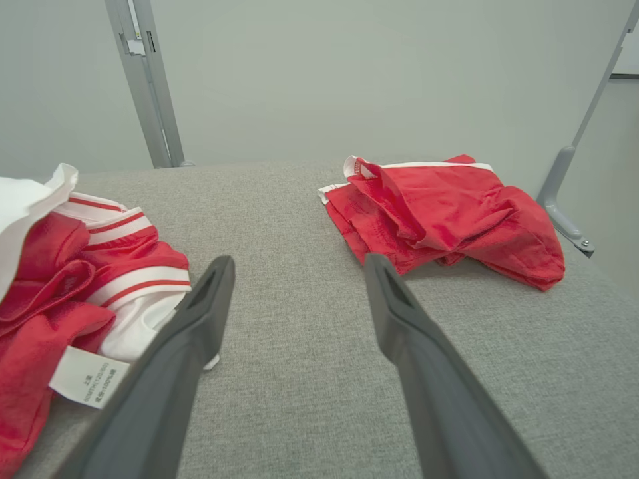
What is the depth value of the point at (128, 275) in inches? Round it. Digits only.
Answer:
8
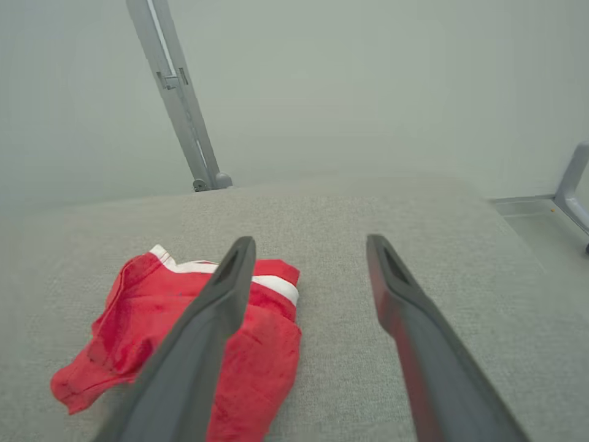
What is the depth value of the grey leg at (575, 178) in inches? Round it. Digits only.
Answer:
32
